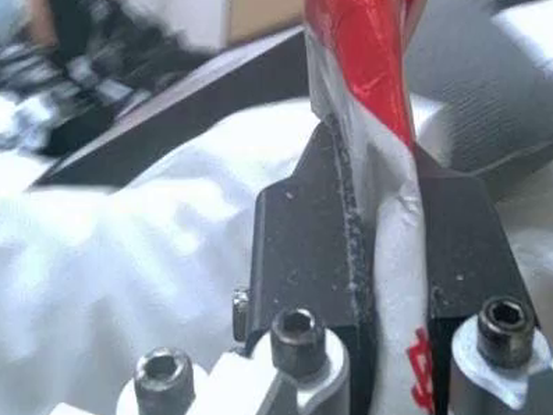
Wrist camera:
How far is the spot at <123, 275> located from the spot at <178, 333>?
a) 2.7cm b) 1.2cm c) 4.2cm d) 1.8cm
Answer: c
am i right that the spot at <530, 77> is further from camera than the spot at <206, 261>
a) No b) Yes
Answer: b
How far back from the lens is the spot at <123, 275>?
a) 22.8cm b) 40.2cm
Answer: b
